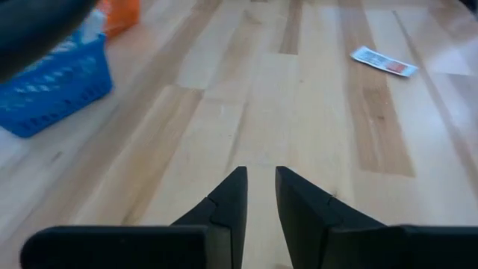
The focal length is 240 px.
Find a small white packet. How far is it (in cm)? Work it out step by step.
Position in the image: (364, 54)
Opposite edges: (355, 51), (411, 73)
Size in the image = √((411 - 355)² + (73 - 51)²) = 60 px
Physical size ≈ 6.5 cm
Distance from the camera = focal length · physical size / size in the image = 240 · 6.5 / 60 = 26.0 cm
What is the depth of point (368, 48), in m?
0.296
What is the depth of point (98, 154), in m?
0.200
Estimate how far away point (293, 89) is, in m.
0.247
